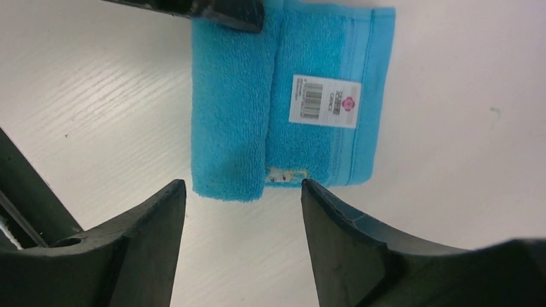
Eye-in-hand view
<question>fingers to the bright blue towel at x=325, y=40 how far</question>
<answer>About 114mm</answer>
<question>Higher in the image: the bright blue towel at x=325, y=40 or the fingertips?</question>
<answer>The bright blue towel at x=325, y=40</answer>
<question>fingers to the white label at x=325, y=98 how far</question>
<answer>About 92mm</answer>
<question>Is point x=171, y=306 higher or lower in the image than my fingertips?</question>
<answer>Lower</answer>
